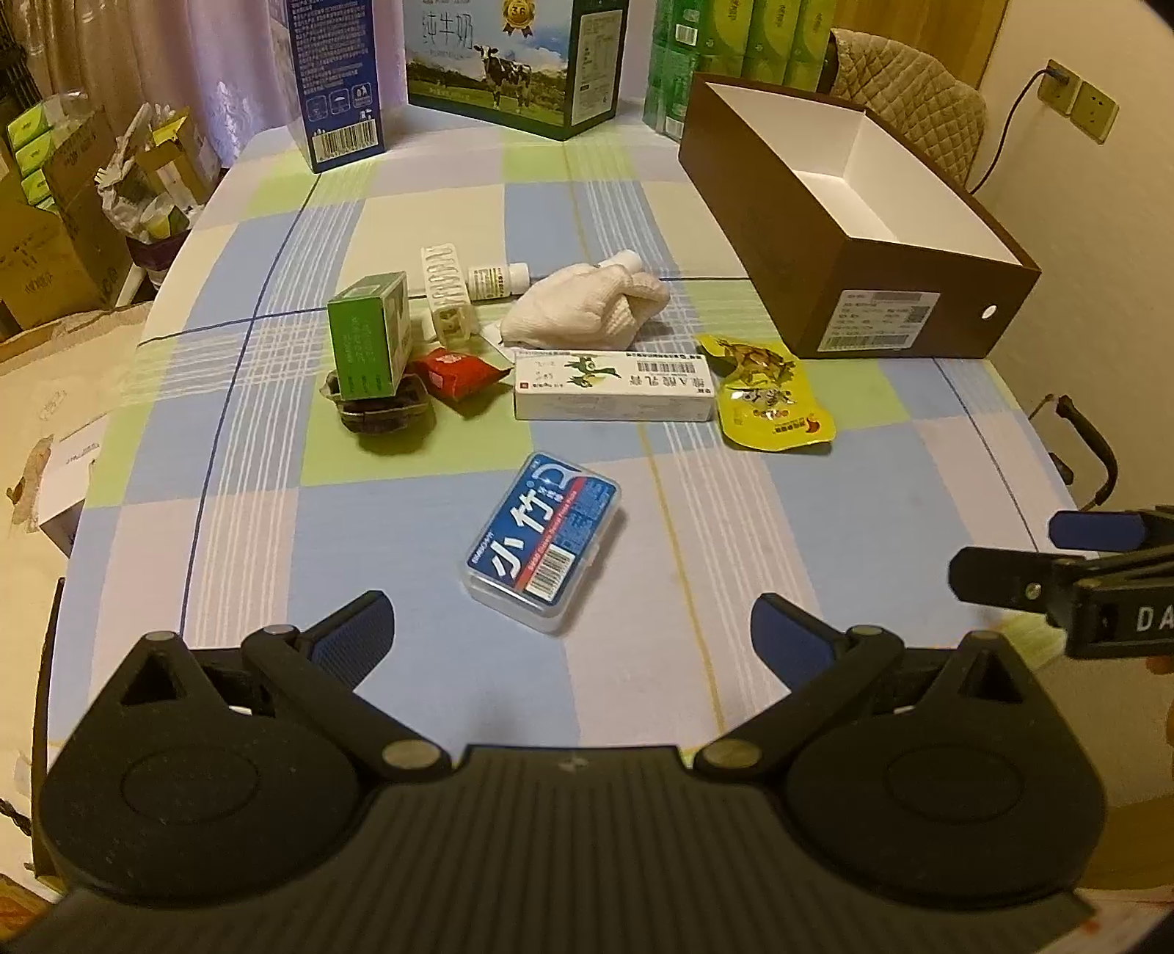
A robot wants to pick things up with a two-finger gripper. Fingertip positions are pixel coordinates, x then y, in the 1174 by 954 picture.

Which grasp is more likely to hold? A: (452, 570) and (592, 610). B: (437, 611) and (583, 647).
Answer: A

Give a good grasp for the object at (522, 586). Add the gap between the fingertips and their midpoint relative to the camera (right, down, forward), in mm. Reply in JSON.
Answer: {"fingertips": [[481, 517], [610, 576]], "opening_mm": 78, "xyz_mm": [-16, 43, 292]}

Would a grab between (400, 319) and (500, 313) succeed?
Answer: No

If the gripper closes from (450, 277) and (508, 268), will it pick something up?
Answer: No

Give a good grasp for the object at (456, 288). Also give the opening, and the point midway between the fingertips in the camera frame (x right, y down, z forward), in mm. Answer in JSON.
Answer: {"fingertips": [[419, 280], [480, 341]], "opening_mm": 90, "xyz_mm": [-94, -117, 388]}

